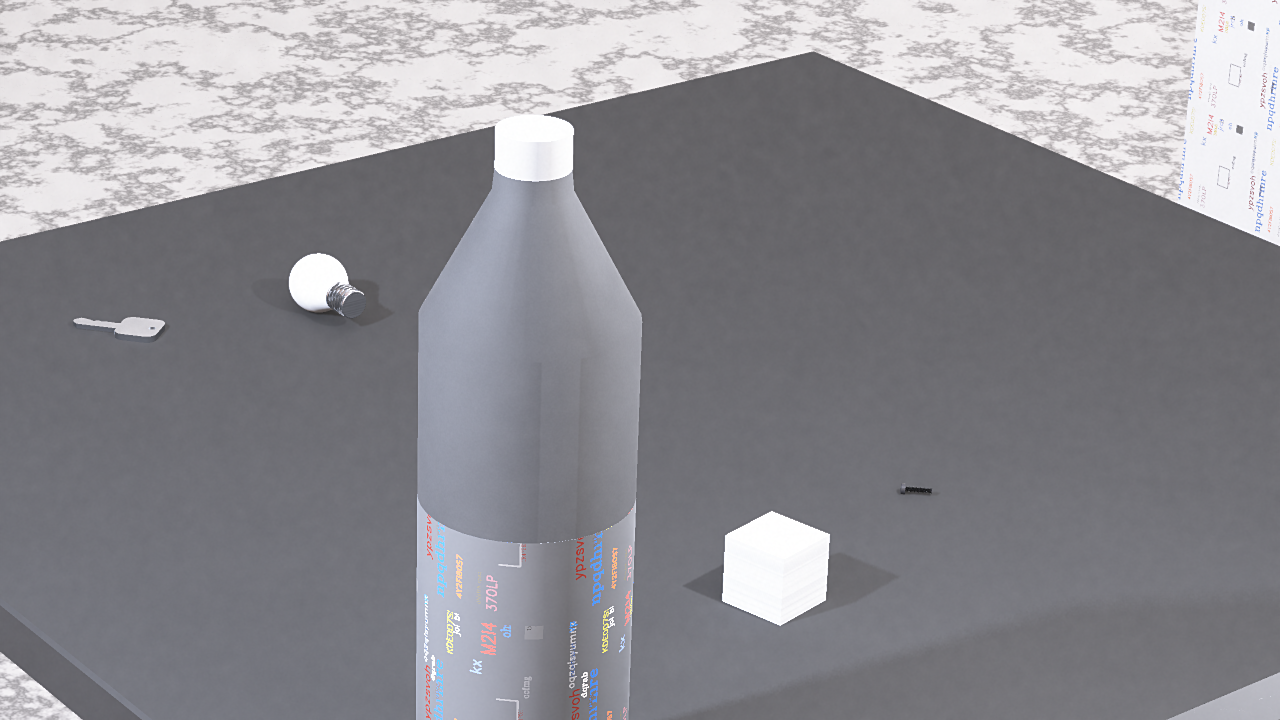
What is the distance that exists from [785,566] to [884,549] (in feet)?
0.332

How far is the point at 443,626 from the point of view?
4.402 ft

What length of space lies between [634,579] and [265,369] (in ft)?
1.007

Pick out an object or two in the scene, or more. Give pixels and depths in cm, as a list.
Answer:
- cube [775,568]: 157.2 cm
- key [126,328]: 186.2 cm

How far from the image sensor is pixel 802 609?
1592 mm

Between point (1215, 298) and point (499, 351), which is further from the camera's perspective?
point (1215, 298)

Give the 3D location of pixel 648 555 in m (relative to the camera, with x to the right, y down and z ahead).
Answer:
(0.004, 0.096, 1.642)

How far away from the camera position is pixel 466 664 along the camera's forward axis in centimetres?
134.0

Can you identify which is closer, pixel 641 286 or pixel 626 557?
pixel 626 557

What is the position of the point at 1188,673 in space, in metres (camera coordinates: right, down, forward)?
(0.253, 0.145, 1.552)

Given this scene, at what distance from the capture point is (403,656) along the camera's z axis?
1542 millimetres

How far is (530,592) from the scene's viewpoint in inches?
51.99

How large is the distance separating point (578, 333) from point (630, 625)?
14.6 cm

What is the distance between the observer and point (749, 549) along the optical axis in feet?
5.182

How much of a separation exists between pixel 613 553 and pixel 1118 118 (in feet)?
11.298

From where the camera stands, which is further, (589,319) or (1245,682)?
(1245,682)

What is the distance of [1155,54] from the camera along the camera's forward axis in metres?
4.944

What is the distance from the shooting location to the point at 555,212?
1286 millimetres
